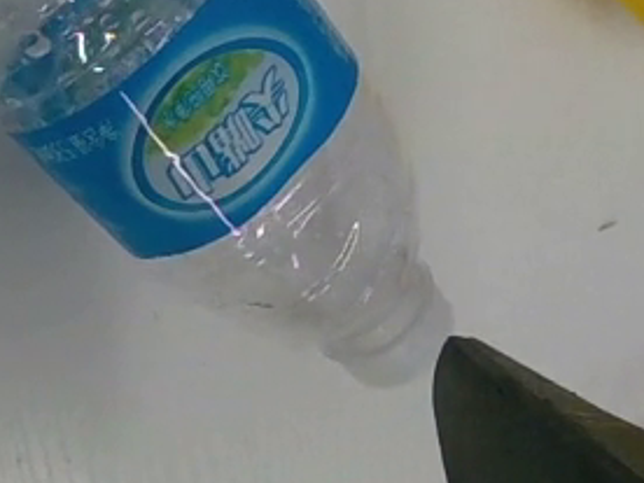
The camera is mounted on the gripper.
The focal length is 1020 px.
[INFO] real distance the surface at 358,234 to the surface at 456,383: 8 centimeters
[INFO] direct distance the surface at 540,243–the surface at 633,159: 4 centimeters
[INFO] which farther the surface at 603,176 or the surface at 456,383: the surface at 603,176
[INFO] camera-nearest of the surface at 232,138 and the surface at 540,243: the surface at 232,138
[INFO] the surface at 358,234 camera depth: 22 centimeters
